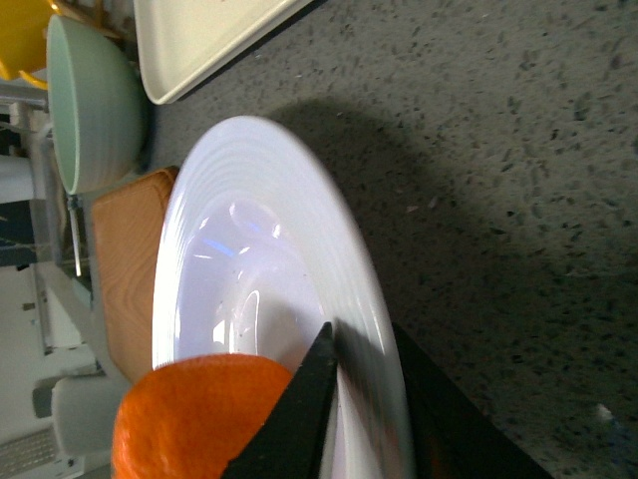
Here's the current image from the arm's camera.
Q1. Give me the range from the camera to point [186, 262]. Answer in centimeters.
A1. Somewhere near 20.7 centimeters.

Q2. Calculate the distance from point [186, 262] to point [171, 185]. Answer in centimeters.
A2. Estimated: 9.0 centimeters.

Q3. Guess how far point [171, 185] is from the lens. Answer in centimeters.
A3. 27.4 centimeters.

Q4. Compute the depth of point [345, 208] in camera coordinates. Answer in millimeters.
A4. Maybe 87 millimeters.

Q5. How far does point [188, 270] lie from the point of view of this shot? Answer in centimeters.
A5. About 20.8 centimeters from the camera.

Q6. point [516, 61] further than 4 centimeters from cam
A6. Yes

